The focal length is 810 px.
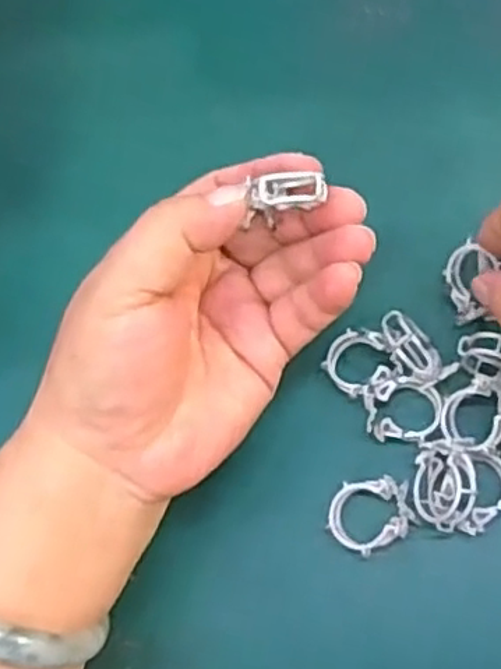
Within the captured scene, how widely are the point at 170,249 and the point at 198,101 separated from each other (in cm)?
15.8

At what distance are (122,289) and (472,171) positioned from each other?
177 mm

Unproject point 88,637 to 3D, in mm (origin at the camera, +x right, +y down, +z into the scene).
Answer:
(-49, 94, 272)

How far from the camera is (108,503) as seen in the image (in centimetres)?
26.2

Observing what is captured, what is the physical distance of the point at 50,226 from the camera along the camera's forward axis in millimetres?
374

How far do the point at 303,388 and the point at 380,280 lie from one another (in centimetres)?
5.7

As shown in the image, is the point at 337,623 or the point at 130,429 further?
the point at 337,623

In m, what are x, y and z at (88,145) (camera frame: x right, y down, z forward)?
(-0.074, -0.088, 0.381)

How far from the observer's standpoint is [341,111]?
14.39 inches

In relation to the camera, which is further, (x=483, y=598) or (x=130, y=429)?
(x=483, y=598)

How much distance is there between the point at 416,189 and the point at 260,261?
98mm

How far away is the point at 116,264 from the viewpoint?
248mm

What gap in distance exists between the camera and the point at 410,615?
0.289 meters

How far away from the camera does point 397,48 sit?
37.1 centimetres

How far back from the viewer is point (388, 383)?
12.26 inches

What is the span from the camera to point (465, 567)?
0.950 ft

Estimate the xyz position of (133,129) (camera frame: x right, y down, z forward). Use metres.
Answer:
(-0.054, -0.097, 0.381)

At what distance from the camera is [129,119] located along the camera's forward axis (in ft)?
1.257

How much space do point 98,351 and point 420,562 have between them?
0.457ft

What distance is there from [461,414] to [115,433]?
0.135 m
